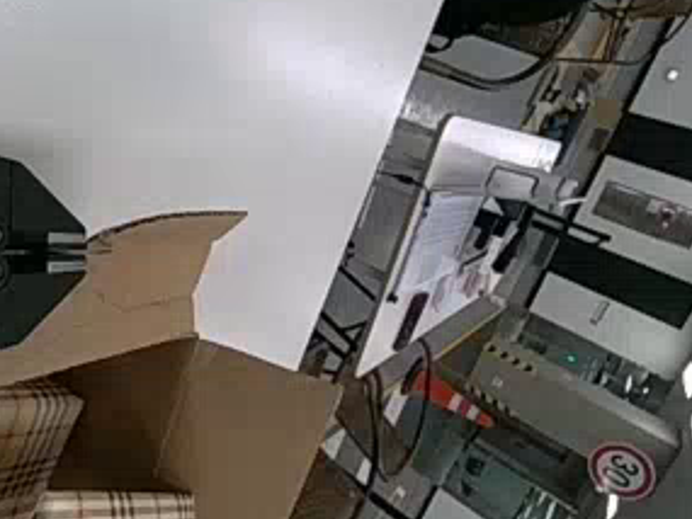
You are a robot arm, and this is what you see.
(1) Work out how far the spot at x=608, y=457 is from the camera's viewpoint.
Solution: ~437.2 cm
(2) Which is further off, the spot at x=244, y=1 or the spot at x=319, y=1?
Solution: The spot at x=319, y=1
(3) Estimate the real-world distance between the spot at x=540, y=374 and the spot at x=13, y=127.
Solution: ~823.5 cm
